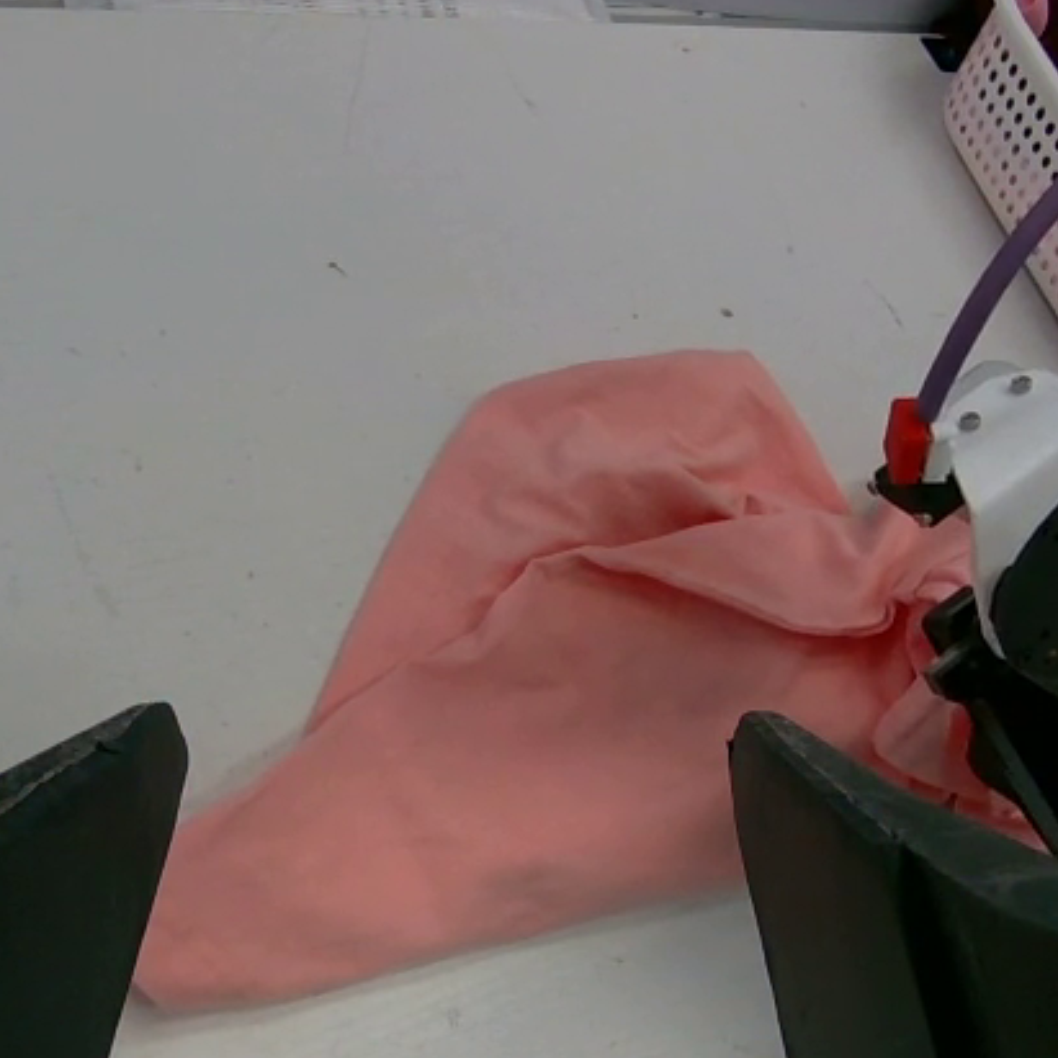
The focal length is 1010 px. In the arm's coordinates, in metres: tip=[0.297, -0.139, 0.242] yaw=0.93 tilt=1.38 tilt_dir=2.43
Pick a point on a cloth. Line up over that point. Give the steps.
Cloth: pixel (629, 562)
Going straight down, the gripper lands at: (273, 960)
Error right in the picture: about 0.129 m
Error up in the picture: about 0.162 m
Picture right, in the arm's axes = (cos(yaw), sin(yaw)) = (cos(0.93), sin(0.93)) = (0.598, 0.802)
Picture up, in the arm's axes = (-sin(yaw), cos(yaw)) = (-0.802, 0.598)
Move = error right * picture right + error up * picture up = 0.129 * (0.598, 0.802) + 0.162 * (-0.802, 0.598) = (-0.053, 0.200) m
New position = tip + move = (0.297, -0.139) + (-0.053, 0.200) = (0.244, 0.061) m
Distance to move = sqrt((-0.053)^2 + 0.200^2) = 0.207 m
Lined up before moving (within 0.02 m)? 0.207 >= 0.02, so no
